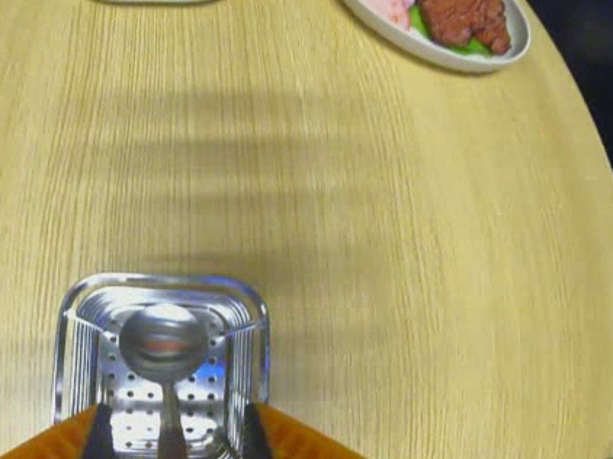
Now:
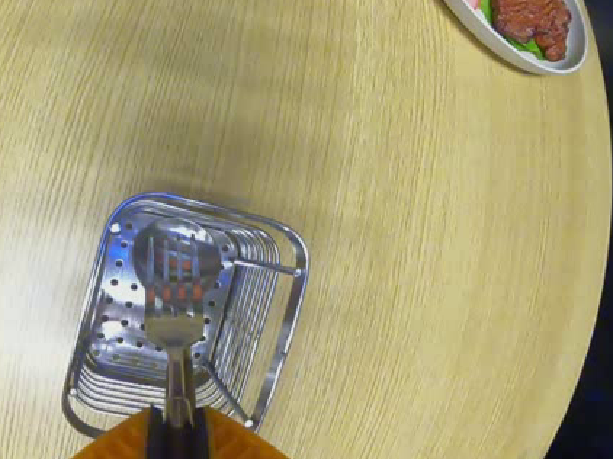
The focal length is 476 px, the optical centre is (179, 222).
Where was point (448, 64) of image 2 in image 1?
[395, 92]
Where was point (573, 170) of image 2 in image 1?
[560, 155]
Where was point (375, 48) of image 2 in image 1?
[318, 98]
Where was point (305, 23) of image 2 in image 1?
[243, 92]
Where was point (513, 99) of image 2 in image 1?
[474, 105]
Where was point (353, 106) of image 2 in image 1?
[311, 159]
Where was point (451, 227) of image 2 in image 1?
[448, 250]
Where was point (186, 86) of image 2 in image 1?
[144, 178]
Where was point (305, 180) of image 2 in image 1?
[282, 241]
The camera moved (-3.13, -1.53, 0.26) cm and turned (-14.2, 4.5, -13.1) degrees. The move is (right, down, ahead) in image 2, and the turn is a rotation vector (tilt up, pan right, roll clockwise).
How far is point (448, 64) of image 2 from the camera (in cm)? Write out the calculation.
Same point in image 1: (395, 92)
Lens distortion: too large to triangulate
Depth: about 28.5 cm
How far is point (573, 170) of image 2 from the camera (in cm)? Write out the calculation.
Same point in image 1: (560, 155)
Lens distortion: too large to triangulate
Depth: about 29.4 cm
